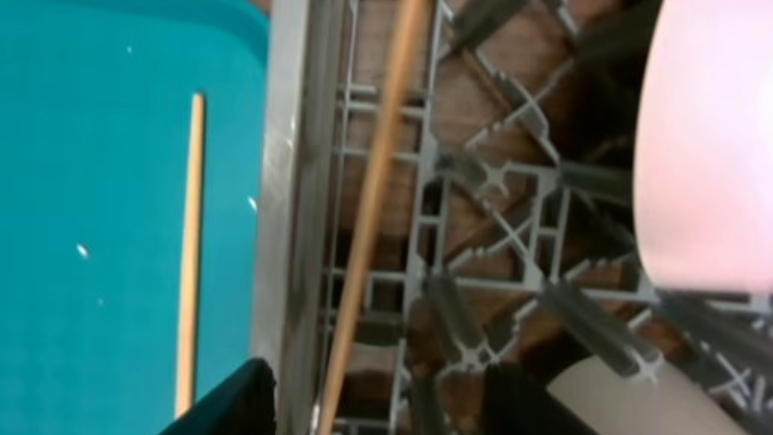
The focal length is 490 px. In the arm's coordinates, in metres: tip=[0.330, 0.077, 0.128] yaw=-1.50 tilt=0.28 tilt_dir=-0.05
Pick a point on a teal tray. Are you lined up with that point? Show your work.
Teal tray: pixel (65, 51)
Spot straight below the gripper: (369, 247)
Offset right in the picture ≈ -0.135 m
Offset up in the picture ≈ 0.085 m
Picture right, in the arm's axes = (cos(yaw), sin(yaw)) = (cos(-1.50), sin(-1.50)) = (0.071, -0.997)
Picture up, in the arm's axes = (-sin(yaw), cos(yaw)) = (0.997, 0.071)
Move = offset right · picture right + offset up · picture up = -0.135 · (0.071, -0.997) + 0.085 · (0.997, 0.071) = (0.075, 0.141) m
Target = tip + move = (0.330, 0.077) + (0.075, 0.141) = (0.405, 0.218) m
Length of the move = √(0.075² + 0.141²) = 0.160 m
Lined up (within 0.02 m)? 0.160 ≥ 0.02, so no
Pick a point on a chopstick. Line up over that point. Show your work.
Chopstick: pixel (195, 150)
Spot straight below the gripper: (369, 247)
Offset right in the picture ≈ -0.078 m
Offset up in the picture ≈ 0.042 m
Picture right, in the arm's axes = (cos(yaw), sin(yaw)) = (cos(-1.50), sin(-1.50)) = (0.071, -0.997)
Picture up, in the arm's axes = (-sin(yaw), cos(yaw)) = (0.997, 0.071)
Move = offset right · picture right + offset up · picture up = -0.078 · (0.071, -0.997) + 0.042 · (0.997, 0.071) = (0.036, 0.081) m
Target = tip + move = (0.330, 0.077) + (0.036, 0.081) = (0.366, 0.158) m
Length of the move = √(0.036² + 0.081²) = 0.089 m
Lined up before moving (within 0.02 m)? 0.089 ≥ 0.02, so no
